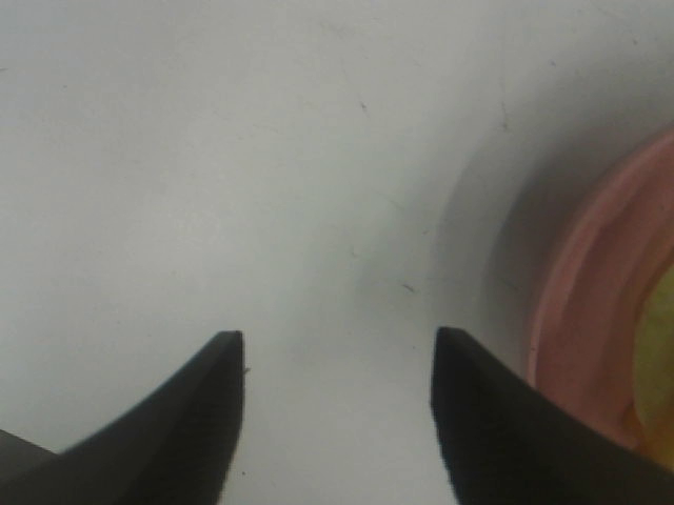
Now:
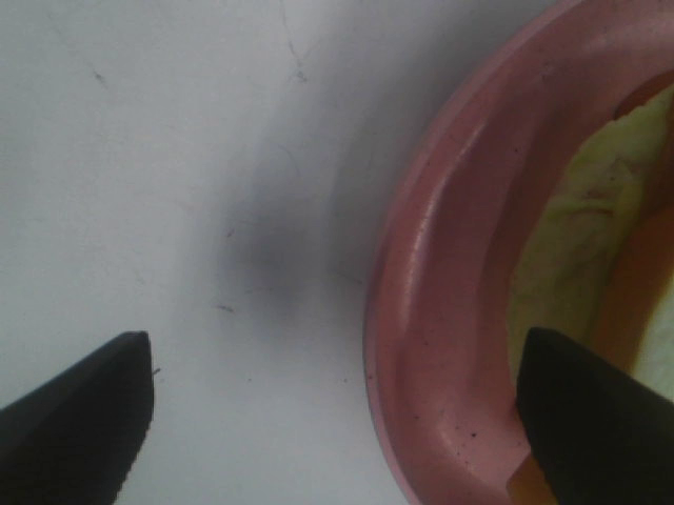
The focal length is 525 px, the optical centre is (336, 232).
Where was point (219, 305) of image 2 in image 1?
[406, 285]
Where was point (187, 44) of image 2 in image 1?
[429, 93]
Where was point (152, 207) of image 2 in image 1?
[375, 203]
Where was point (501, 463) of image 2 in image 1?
hidden
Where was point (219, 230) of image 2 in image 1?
[419, 229]
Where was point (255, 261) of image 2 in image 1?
[440, 257]
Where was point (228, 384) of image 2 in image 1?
[398, 348]
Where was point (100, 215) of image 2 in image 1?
[338, 201]
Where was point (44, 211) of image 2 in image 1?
[301, 192]
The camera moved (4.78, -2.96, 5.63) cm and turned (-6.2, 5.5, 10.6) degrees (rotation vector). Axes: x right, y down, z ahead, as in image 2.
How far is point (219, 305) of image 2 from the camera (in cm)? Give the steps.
In image 1: (406, 285)
Lens distortion: small
Without the rotation = (406, 285) rotated by (6.2, -5.5, -10.6) degrees = (358, 219)
Parallax in x = 358 − 219 = 139 px
Pixels from centre = 358 − 336 = 22 px
Depth = (focal length × move right − pixels from centre × move ahead) / parallax = (525 × 4.78 − 22 × 5.63) / 139 = (2509.5 − 123.86) / 139 = 2385.64 / 139 = 17.2 cm
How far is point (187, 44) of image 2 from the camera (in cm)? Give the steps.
In image 1: (429, 93)
Lens distortion: small
Without the rotation = (429, 93) rotated by (6.2, -5.5, -10.6) degrees = (347, 22)
Parallax in x = 347 − 187 = 160 px
Pixels from centre = 347 − 336 = 11 px
Depth = (focal length × move right − pixels from centre × move ahead) / parallax = (525 × 4.78 − 11 × 5.63) / 160 = (2509.5 − 61.93) / 160 = 2447.57 / 160 = 15.3 cm
